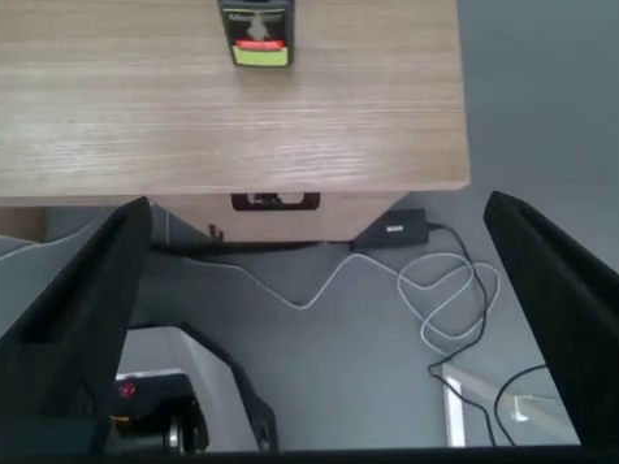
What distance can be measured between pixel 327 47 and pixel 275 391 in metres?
0.88

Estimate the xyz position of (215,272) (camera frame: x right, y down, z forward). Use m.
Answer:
(-0.249, 0.106, 1.108)

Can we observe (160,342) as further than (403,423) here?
No

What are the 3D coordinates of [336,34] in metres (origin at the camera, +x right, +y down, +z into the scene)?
(0.027, -0.200, 0.430)

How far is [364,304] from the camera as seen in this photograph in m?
1.12

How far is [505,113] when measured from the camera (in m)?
1.23

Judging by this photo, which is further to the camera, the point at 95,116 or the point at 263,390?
the point at 263,390

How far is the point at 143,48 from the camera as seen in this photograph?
41.6 centimetres

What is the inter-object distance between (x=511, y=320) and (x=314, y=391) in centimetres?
55.0

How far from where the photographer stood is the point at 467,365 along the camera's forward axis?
1.12m

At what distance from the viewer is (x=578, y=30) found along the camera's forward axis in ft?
4.22

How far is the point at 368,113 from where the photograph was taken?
0.42 meters

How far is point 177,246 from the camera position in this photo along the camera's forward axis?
3.551 ft

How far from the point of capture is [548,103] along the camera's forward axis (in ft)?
4.08

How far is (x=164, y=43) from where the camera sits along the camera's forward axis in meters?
0.42

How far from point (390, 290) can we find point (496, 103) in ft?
2.02

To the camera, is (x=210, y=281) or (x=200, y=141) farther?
(x=210, y=281)

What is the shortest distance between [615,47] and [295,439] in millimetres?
1428

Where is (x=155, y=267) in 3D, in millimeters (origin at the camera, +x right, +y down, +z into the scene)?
(-409, 92, 1102)

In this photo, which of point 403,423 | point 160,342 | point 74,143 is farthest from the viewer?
point 403,423

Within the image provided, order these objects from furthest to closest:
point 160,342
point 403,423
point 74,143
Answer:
point 403,423, point 160,342, point 74,143

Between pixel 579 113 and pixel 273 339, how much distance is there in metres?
1.07

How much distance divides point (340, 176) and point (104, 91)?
247 millimetres
